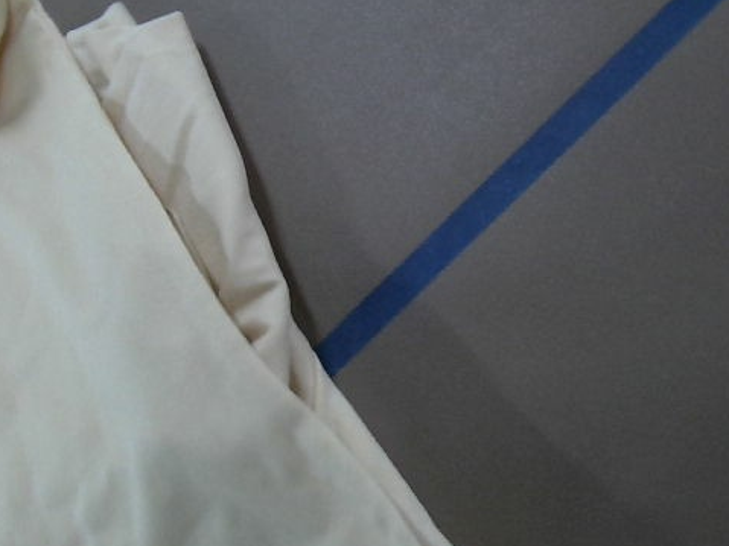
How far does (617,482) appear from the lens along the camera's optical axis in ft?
0.55

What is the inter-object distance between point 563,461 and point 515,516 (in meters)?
0.02

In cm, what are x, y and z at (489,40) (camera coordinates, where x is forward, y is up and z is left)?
(20.0, 6.7, -3.6)

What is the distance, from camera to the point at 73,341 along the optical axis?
21.5 cm

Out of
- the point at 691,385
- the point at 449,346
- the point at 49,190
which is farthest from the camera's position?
the point at 49,190

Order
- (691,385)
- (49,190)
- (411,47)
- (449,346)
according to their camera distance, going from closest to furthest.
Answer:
(691,385)
(449,346)
(411,47)
(49,190)

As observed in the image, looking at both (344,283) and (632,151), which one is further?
(344,283)

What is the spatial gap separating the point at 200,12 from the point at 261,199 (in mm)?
72

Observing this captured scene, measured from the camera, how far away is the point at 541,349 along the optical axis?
17.9 cm

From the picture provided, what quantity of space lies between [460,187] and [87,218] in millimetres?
114

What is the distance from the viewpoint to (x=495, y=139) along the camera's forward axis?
0.19 meters

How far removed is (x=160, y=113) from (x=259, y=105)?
0.097ft

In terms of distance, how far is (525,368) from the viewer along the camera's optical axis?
17.9 cm

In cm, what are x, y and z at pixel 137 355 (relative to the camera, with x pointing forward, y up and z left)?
(20.1, -2.3, 6.3)

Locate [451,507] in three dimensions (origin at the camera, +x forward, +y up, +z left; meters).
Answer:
(0.178, -0.060, -0.022)

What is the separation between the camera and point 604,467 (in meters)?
0.17

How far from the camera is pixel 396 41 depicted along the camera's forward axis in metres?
0.21

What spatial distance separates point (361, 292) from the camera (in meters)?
0.20

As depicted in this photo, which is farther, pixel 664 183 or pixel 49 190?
pixel 49 190

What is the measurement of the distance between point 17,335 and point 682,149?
20.4 centimetres

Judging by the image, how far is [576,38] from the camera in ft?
0.63

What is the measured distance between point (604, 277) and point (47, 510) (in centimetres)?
16.8

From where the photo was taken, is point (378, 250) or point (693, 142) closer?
point (693, 142)
